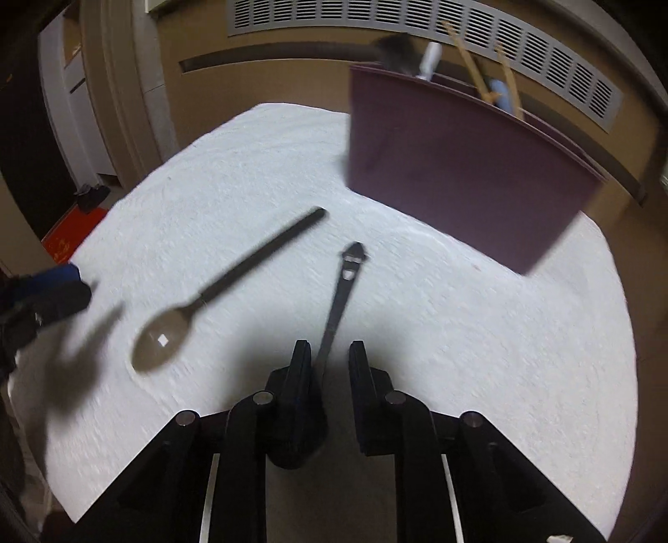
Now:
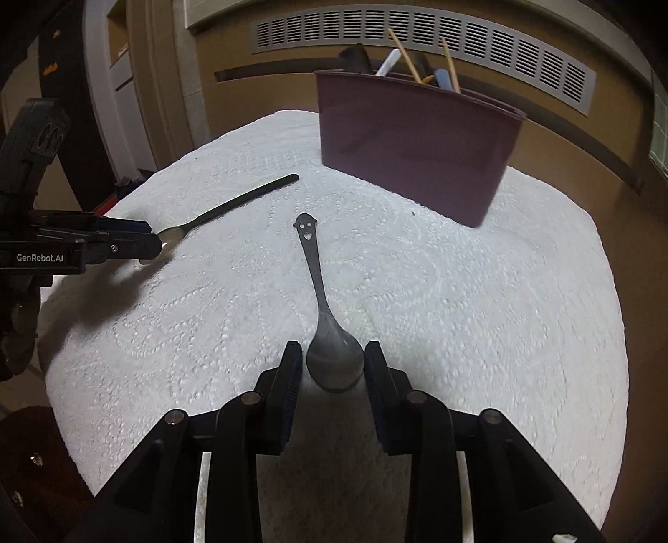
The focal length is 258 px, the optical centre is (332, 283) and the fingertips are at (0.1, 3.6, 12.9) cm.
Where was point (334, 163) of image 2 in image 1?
[366, 189]
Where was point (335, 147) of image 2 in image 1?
[369, 169]
